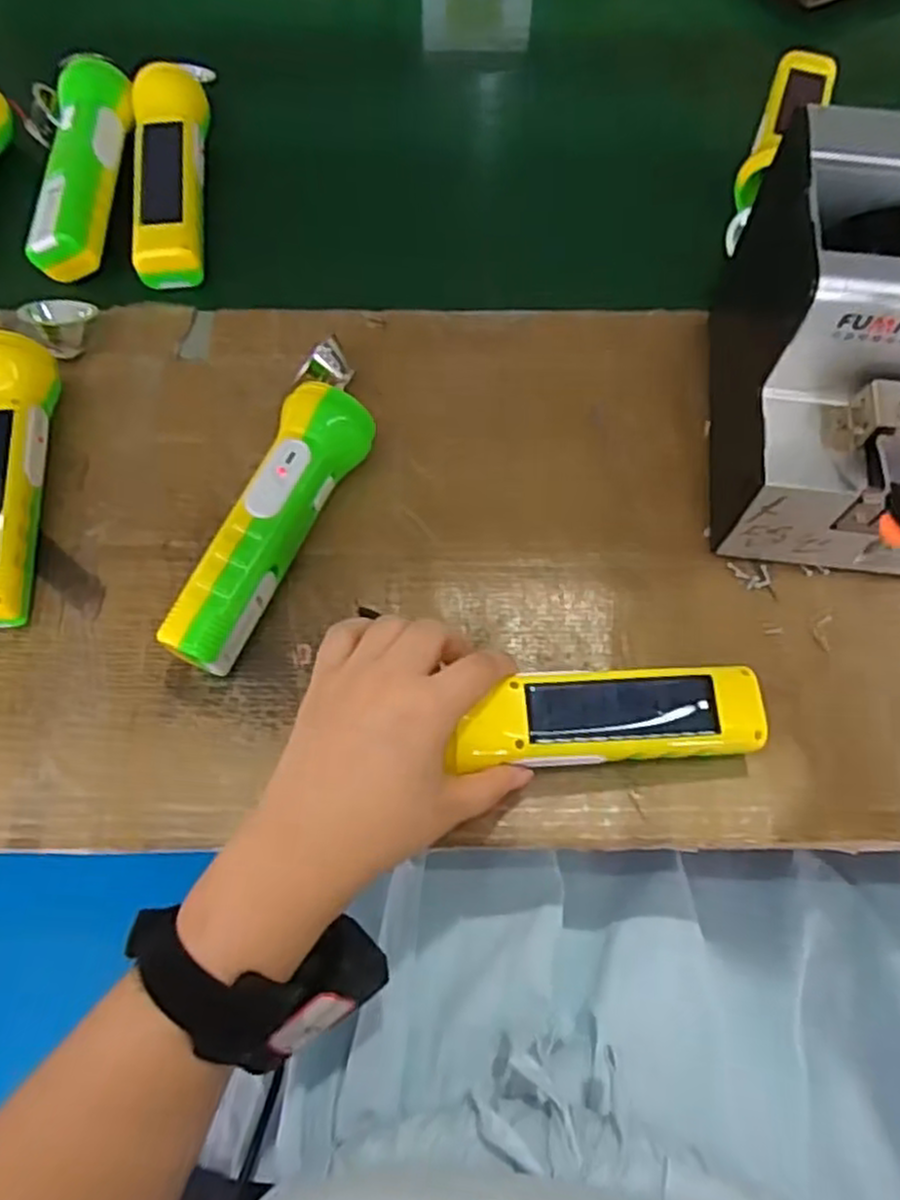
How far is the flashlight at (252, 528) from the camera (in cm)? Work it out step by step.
Edge pixels: (345, 390), (193, 666)
True size ≈ 17.1 cm
Size in the image = √((345 − 193)² + (666 − 390)²) = 315 px
Focal length ≈ 750 px
Depth = focal length × true size / size in the image = 750 × 17.1 / 315 = 40.7 cm
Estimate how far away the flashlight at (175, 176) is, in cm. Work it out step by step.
Edge pixels: (170, 62), (170, 289)
True size ≈ 15.9 cm
Size in the image = 289 − 62 = 227 px
Depth = focal length × true size / size in the image = 750 × 15.9 / 227 = 52.5 cm
